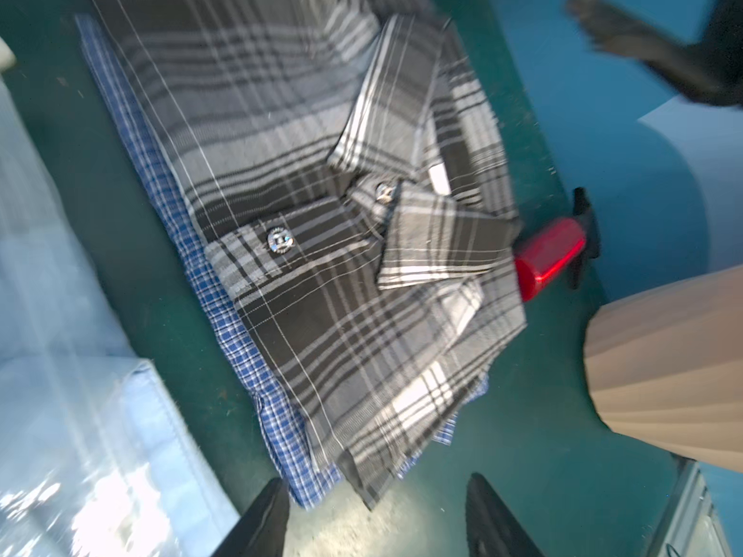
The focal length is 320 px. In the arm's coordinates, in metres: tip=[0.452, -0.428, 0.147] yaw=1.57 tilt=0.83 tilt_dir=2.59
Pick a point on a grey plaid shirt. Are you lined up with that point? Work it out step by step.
Grey plaid shirt: pixel (319, 213)
Where the gripper would land if lowered straight down: (297, 414)
Error right in the picture ~ 0.003 m
Error up in the picture ~ 0.100 m
Picture right, in the arm's axes = (cos(yaw), sin(yaw)) = (cos(1.57), sin(1.57)) = (0.001, 1.000)
Picture up, in the arm's axes = (-sin(yaw), cos(yaw)) = (-1.000, 0.001)
Move = error right * picture right + error up * picture up = 0.003 * (0.001, 1.000) + 0.100 * (-1.000, 0.001) = (-0.100, 0.003) m
New position = tip + move = (0.452, -0.428) + (-0.100, 0.003) = (0.352, -0.425) m
Distance to move = sqrt((-0.100)**2 + 0.003**2) = 0.100 m
Lined up (within 0.02 m)? 0.100 >= 0.02, so no
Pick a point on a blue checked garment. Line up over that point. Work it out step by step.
Blue checked garment: pixel (220, 307)
Where the gripper would land if lowered straight down: (297, 414)
Error right in the picture ~ -0.040 m
Error up in the picture ~ 0.053 m
Picture right, in the arm's axes = (cos(yaw), sin(yaw)) = (cos(1.57), sin(1.57)) = (0.001, 1.000)
Picture up, in the arm's axes = (-sin(yaw), cos(yaw)) = (-1.000, 0.001)
Move = error right * picture right + error up * picture up = -0.040 * (0.001, 1.000) + 0.053 * (-1.000, 0.001) = (-0.053, -0.040) m
New position = tip + move = (0.452, -0.428) + (-0.053, -0.040) = (0.399, -0.468) m
Distance to move = sqrt((-0.053)**2 + (-0.040)**2) = 0.066 m
Lined up before moving (within 0.02 m)? 0.066 >= 0.02, so no
